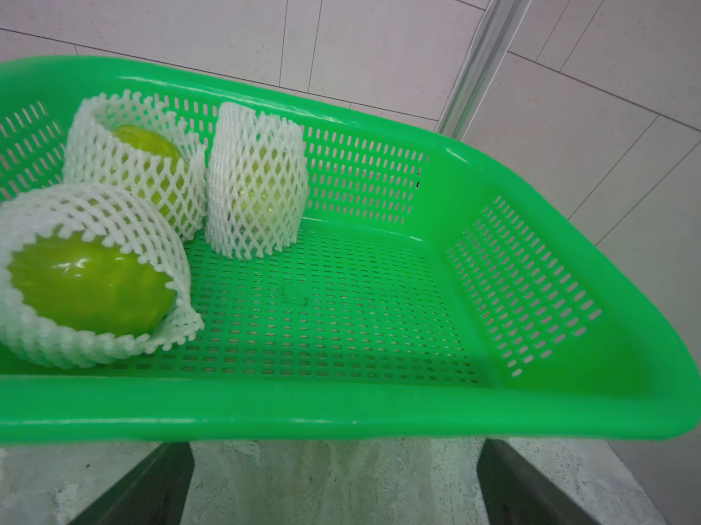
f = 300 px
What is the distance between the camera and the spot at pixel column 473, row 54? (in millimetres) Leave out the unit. 358
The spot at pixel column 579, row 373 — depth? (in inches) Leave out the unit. 7.1
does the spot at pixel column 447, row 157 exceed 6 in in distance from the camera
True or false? true
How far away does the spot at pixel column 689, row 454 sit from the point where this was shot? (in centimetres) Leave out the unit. 20.6
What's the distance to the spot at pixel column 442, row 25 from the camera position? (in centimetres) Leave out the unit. 39.8
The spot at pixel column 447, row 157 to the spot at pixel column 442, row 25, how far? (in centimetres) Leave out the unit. 21.1
